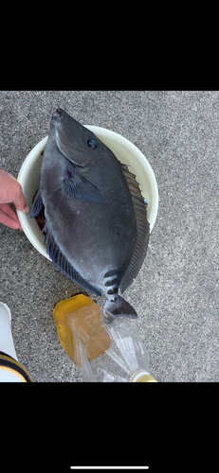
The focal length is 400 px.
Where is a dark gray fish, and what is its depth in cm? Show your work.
Pixel: (91, 213)
Endpoints: (59, 109), (121, 313)
Size in the image = √((121 - 59)² + (313 - 109)²) = 213 px
True size ≈ 32.7 cm
Distance = focal length · true size / size in the image = 400 · 32.7 / 213 = 61.4 cm
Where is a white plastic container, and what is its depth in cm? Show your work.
Pixel: (120, 154)
Endpoints: (25, 197), (148, 163)
Size in the image = √((148 - 25)² + (197 - 163)²) = 128 px
True size ≈ 21.4 cm
Distance = focal length · true size / size in the image = 400 · 21.4 / 128 = 66.9 cm
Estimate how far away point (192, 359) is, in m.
0.93
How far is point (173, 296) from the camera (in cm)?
91.4
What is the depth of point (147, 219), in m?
0.66
